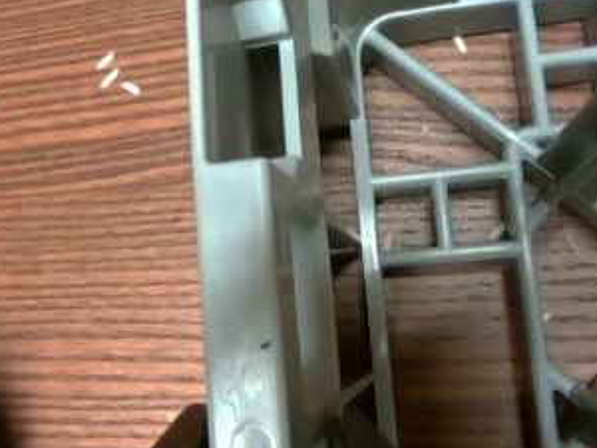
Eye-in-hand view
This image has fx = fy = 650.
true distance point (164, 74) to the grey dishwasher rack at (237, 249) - 13.1 cm
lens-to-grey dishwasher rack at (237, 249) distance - 7.8 cm
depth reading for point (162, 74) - 19.5 cm
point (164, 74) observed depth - 19.5 cm
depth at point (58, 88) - 20.1 cm
